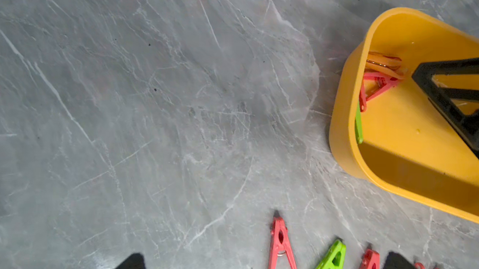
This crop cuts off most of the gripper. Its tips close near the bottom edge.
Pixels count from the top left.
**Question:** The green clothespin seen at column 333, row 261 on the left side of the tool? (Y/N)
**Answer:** N

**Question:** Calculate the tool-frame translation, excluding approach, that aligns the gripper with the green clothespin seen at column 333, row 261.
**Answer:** right: 6.6 cm, down: 14.4 cm

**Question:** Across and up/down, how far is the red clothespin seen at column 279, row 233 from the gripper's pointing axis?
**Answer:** right: 1.0 cm, down: 10.8 cm

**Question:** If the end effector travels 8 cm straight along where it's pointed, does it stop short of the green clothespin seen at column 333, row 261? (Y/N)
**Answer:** Y

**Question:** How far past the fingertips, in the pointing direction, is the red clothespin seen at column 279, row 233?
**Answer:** 10.9 cm

